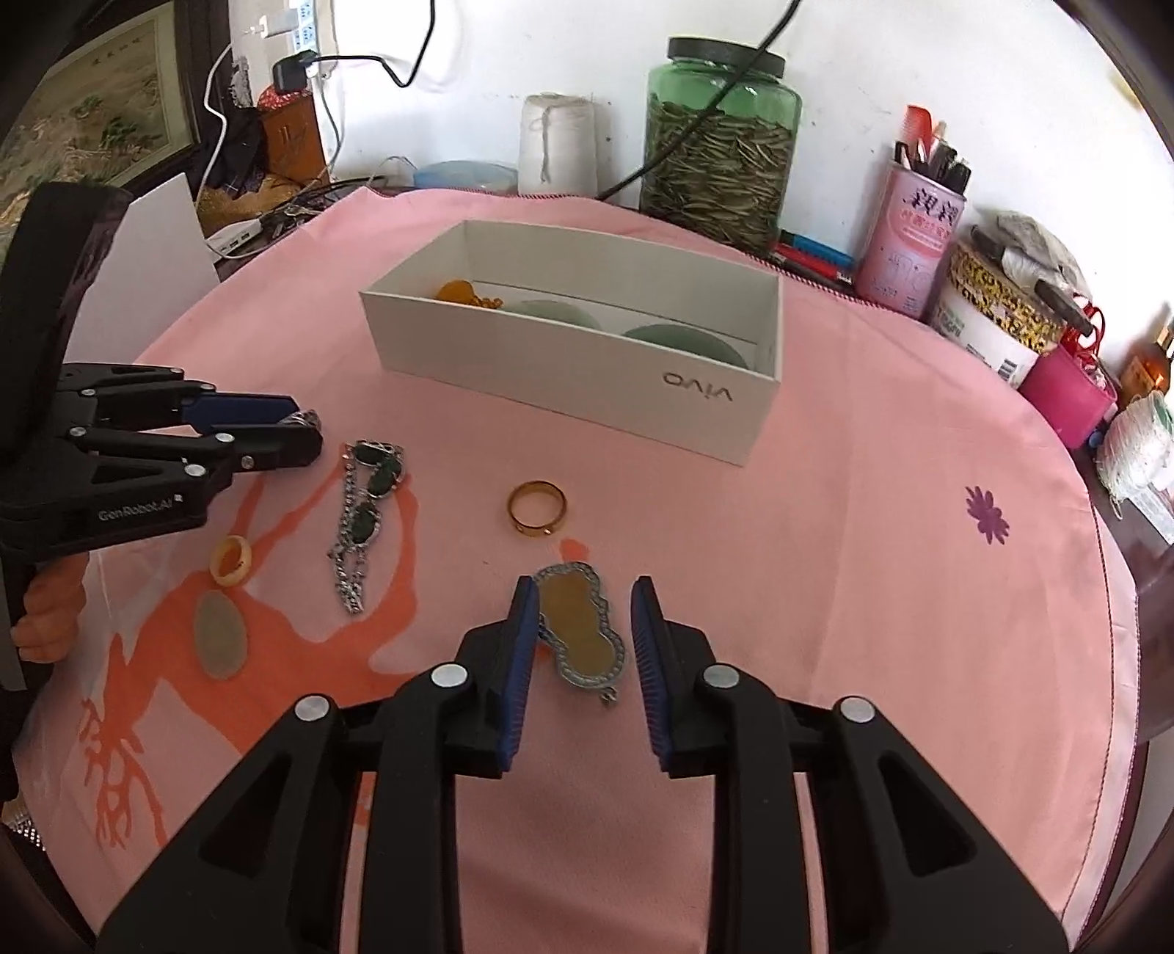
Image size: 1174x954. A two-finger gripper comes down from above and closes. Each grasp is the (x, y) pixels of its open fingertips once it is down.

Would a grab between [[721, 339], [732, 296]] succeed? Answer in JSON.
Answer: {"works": false, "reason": "off_balance"}

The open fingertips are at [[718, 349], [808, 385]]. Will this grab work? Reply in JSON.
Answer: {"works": true}

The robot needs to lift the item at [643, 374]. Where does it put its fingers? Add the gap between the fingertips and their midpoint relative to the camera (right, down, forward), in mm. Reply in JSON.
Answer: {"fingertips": [[733, 355], [792, 381]], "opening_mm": 30, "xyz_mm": [83, -52, 193]}

